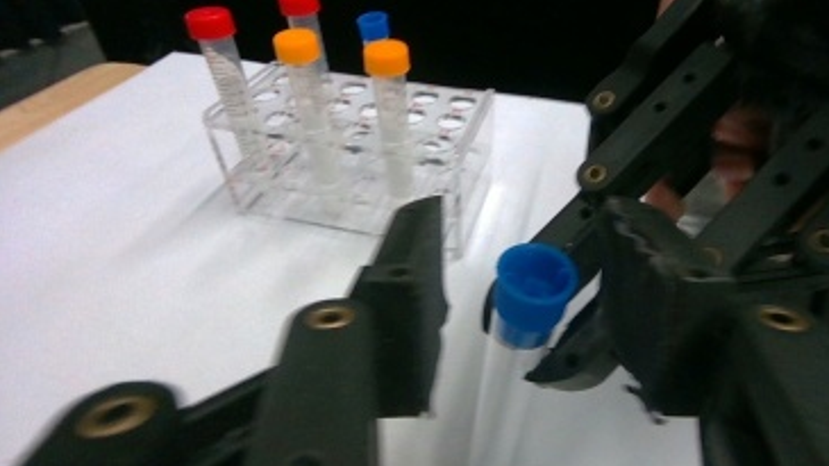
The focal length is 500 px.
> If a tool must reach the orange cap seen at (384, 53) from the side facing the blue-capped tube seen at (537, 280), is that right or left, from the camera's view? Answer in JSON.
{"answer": "right"}
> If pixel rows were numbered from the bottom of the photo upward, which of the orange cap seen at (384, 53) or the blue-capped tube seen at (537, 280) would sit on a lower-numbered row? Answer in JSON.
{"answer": "the blue-capped tube"}
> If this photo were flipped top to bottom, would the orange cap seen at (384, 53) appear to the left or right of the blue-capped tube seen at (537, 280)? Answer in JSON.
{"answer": "left"}
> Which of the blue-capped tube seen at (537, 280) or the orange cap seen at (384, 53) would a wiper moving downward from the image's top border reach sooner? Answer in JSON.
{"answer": "the orange cap"}
